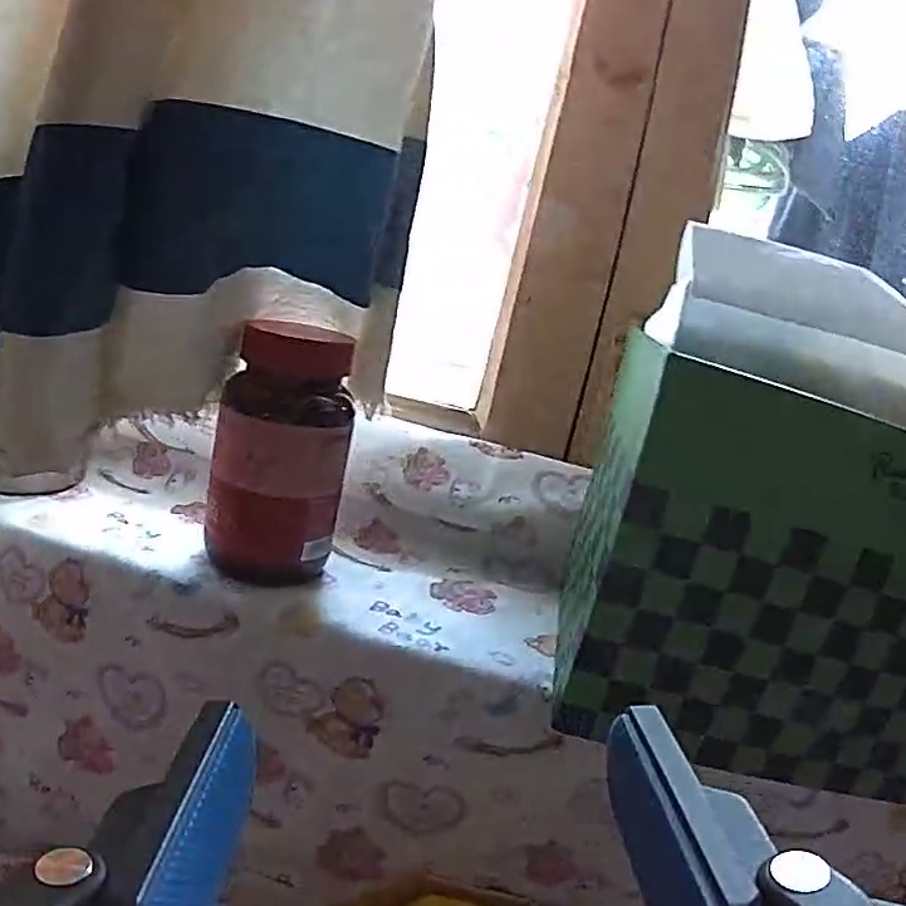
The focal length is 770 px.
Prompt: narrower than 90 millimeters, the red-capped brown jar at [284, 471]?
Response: Yes.

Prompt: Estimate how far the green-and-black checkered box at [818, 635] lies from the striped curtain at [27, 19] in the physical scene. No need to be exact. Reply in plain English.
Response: A straight line from the striped curtain at [27, 19] to the green-and-black checkered box at [818, 635] would be 33 centimeters long.

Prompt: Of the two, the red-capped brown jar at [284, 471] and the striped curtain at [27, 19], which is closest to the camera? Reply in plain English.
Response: Looking at the red-capped brown jar at [284, 471] and the striped curtain at [27, 19], what sits nearer the lens is the striped curtain.

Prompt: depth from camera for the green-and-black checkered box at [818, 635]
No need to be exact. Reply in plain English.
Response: The distance from the camera to the green-and-black checkered box at [818, 635] is 23 centimeters.

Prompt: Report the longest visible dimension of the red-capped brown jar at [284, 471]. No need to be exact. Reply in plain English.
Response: The actual length of the red-capped brown jar at [284, 471] is close to 10 centimeters.

